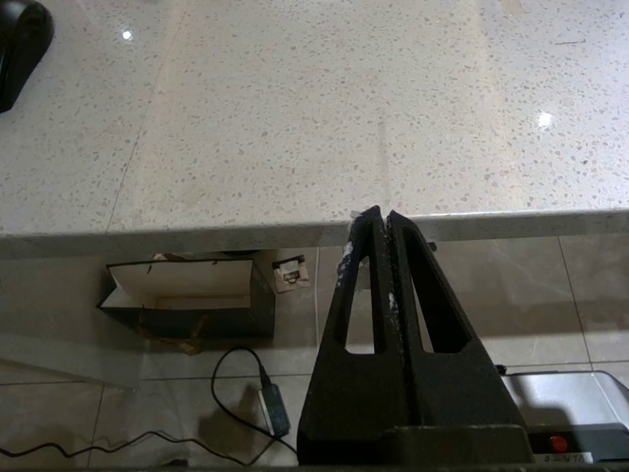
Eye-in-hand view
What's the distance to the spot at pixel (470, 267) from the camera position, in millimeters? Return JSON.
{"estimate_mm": 1163}

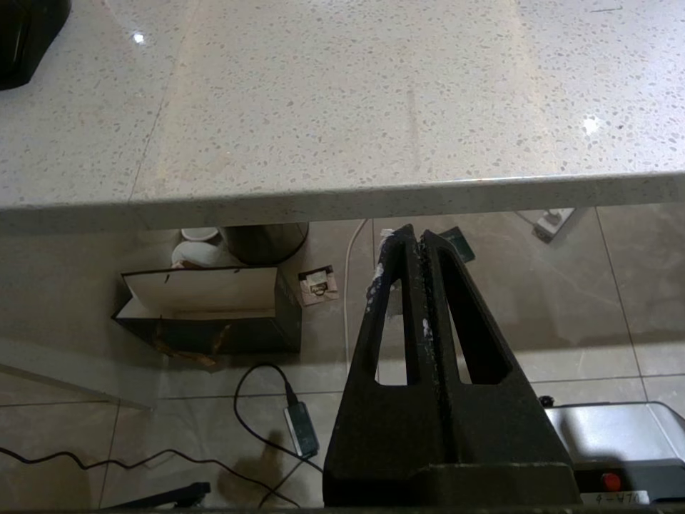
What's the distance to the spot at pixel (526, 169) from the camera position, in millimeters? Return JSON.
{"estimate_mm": 295}

